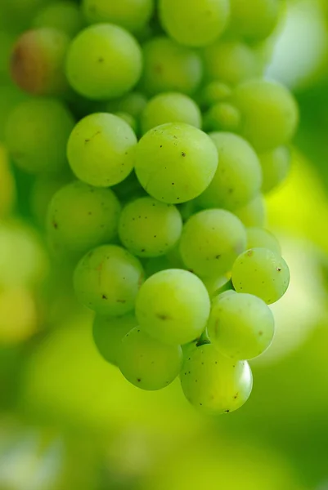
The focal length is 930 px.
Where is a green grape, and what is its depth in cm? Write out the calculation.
Position in the image: (175, 162)
Edges: (136, 172), (217, 152)
Span in the image = sqrt((217 - 136)**2 + (172 - 152)**2) = 83 px
Real span ~ 1.5 cm
Depth = focal length * real span / span in the image = 930 * 1.5 / 83 = 16.8 cm
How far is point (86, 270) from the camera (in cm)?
17.7
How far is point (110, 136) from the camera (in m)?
0.175
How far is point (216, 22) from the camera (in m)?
0.192
